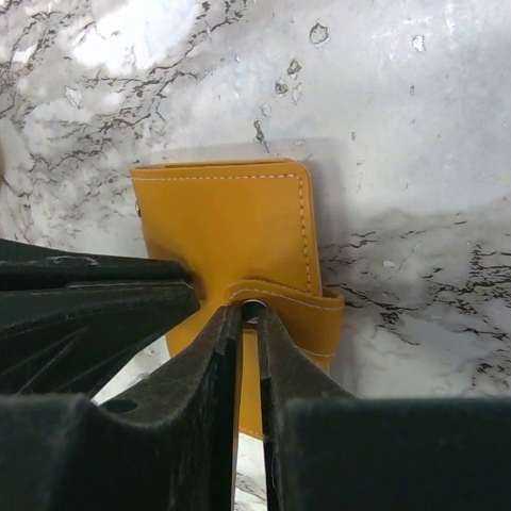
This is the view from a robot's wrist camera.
<question>How far apart sideways are the gripper tips and the snapped-shut orange-tan leather card holder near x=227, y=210, and in what direction, in cm?</question>
<answer>left by 0.8</answer>
<question>Along the approach direction, how far is the snapped-shut orange-tan leather card holder past the fingertips, in cm? Digits only.</question>
<answer>3.3</answer>
